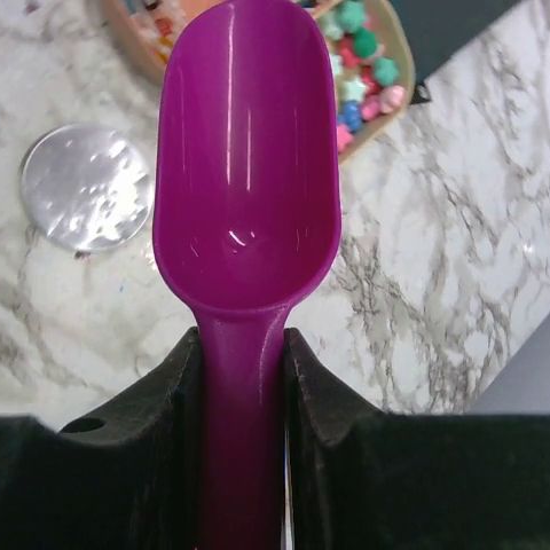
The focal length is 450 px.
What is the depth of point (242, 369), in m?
0.118
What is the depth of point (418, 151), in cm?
44.8
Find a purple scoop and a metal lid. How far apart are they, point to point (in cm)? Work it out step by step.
Purple scoop: pixel (248, 218), depth ~ 15.6 cm
Metal lid: pixel (87, 182), depth ~ 29.2 cm
Gap across the image ~ 11.8 cm
Depth gap = 29.2 - 15.6 = 13.6 cm
Total distance = sqrt(gap across the image**2 + depth gap**2) = sqrt(11.8**2 + 13.6**2) = 18.0 cm
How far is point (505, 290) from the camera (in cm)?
57.2
